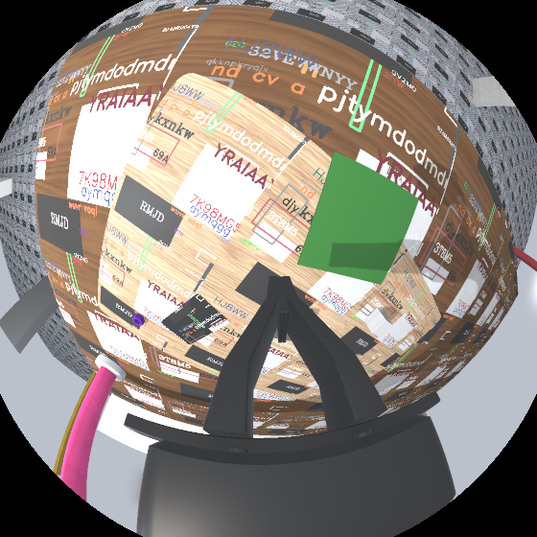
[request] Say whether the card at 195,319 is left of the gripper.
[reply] yep
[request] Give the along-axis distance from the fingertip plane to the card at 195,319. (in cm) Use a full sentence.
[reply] Projected onto the approach axis, the distance from the fingertips to the card at 195,319 comes to 6.2 cm.
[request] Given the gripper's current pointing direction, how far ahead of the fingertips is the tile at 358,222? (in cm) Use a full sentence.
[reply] Depth-wise, along the approach, the tile at 358,222 lies in front of the fingers by 5.9 cm.
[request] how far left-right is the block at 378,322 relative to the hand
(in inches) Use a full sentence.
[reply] With respect to the gripper tips, the lateral displacement of the block at 378,322 is 5.2 in to the right.
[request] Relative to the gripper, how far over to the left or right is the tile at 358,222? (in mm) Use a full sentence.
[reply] In the left-right direction, the tile at 358,222 is displaced from the claw by 80 mm to the right.
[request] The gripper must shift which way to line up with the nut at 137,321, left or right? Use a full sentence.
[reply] For alignment with the nut at 137,321, the direction of travel is left.
